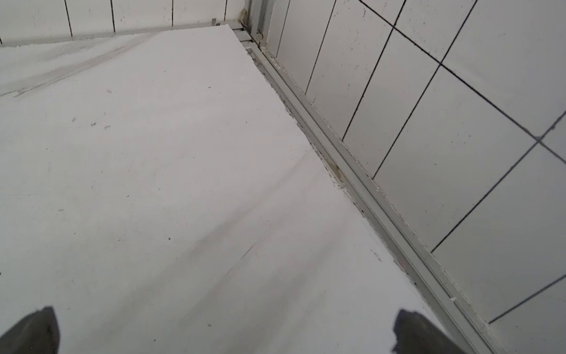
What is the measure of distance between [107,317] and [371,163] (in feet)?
0.909

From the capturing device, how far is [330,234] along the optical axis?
0.273m

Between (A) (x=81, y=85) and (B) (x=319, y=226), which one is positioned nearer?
(B) (x=319, y=226)

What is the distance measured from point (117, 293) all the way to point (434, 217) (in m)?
0.262

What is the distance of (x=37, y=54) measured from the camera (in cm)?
32.1

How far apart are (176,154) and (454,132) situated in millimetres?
221

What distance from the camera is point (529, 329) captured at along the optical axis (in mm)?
291

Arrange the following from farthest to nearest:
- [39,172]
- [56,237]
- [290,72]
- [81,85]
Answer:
[290,72] > [81,85] > [39,172] > [56,237]

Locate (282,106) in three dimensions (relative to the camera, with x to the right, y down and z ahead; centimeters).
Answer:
(-0.2, -6.8, 35.5)

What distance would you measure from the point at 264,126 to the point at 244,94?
47mm

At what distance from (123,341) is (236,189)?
12.5 cm

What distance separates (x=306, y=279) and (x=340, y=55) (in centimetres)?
22.8

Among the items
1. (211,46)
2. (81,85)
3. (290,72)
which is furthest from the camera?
(290,72)

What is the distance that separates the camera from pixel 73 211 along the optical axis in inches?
9.15

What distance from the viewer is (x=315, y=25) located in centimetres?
39.6

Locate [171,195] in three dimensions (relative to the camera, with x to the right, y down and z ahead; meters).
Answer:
(-0.086, 0.013, 0.260)

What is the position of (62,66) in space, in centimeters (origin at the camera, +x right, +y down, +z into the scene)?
(-22.7, -10.5, 32.0)

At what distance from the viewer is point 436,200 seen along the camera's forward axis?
0.325m

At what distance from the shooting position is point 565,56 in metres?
0.222

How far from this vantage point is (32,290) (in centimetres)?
19.7

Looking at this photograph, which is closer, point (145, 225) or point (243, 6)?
point (145, 225)

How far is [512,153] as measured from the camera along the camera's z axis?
26.3 centimetres

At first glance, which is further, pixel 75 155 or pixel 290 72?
pixel 290 72
